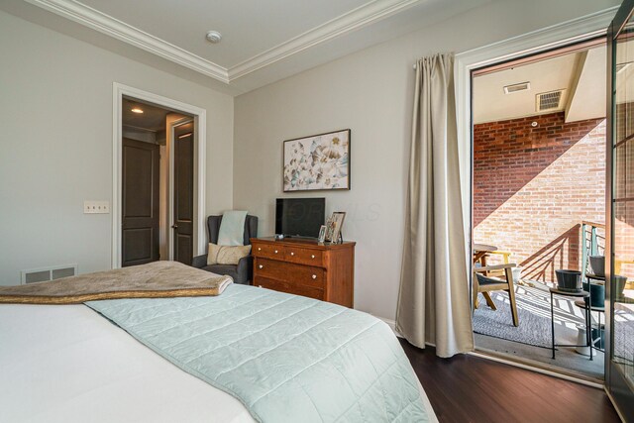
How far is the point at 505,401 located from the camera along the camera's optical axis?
5.87 ft

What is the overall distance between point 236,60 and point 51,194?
2192 millimetres

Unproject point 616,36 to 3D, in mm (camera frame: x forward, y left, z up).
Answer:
(1750, -1695, 992)

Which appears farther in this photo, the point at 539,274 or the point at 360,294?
the point at 539,274

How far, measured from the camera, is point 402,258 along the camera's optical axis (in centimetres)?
260

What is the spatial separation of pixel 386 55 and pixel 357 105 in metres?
0.49

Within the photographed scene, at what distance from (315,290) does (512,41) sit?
238 cm

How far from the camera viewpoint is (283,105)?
3.61m

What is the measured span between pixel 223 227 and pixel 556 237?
483cm

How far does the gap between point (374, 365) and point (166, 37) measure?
331 centimetres

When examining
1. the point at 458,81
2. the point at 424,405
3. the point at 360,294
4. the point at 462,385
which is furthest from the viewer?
the point at 360,294

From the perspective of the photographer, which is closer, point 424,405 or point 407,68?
point 424,405

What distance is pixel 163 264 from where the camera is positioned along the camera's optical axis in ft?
6.65

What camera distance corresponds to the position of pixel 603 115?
4.46 metres

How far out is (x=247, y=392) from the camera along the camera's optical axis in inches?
28.9

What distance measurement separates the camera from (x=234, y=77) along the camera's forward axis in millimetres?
3631

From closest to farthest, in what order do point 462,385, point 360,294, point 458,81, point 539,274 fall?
1. point 462,385
2. point 458,81
3. point 360,294
4. point 539,274

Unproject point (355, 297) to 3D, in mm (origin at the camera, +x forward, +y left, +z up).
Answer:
(2986, -368, -832)

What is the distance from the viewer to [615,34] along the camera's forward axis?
5.77 ft

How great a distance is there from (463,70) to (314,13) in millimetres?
1297

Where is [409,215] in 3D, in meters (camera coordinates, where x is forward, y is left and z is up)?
(2.55, -0.76, -0.03)

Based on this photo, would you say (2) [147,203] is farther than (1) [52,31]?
Yes

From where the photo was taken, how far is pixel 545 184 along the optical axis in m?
4.78
